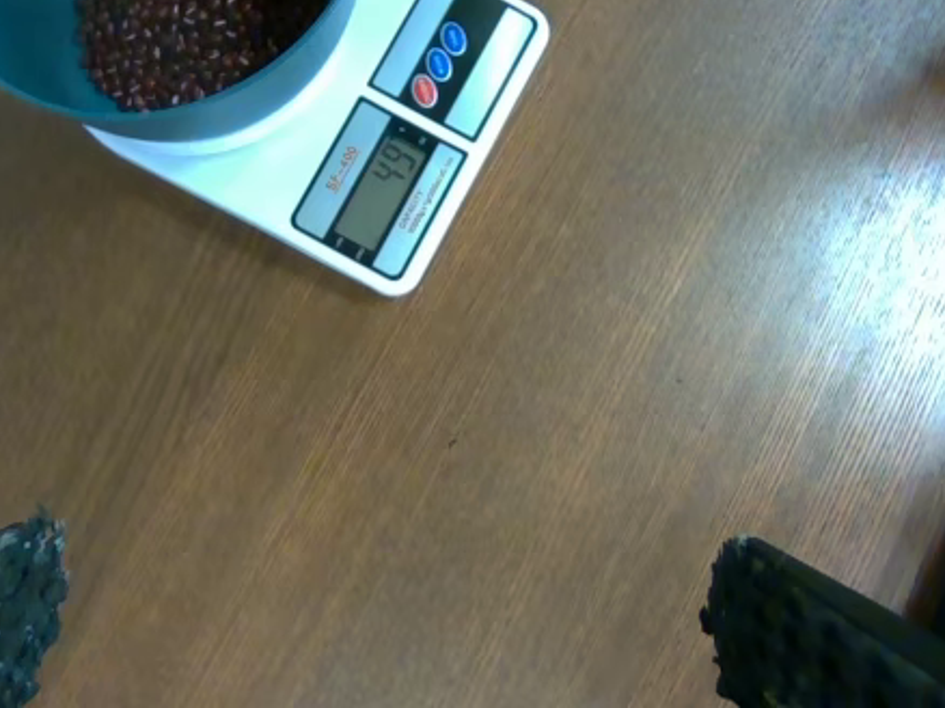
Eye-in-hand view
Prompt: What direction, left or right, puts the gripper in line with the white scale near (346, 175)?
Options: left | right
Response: left

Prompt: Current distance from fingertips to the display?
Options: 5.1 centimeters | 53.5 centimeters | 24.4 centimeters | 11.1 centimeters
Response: 24.4 centimeters

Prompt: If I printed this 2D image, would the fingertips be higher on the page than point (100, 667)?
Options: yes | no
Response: yes

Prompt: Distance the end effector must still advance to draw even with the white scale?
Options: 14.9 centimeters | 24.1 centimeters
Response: 24.1 centimeters

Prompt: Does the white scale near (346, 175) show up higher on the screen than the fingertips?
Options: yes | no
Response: yes

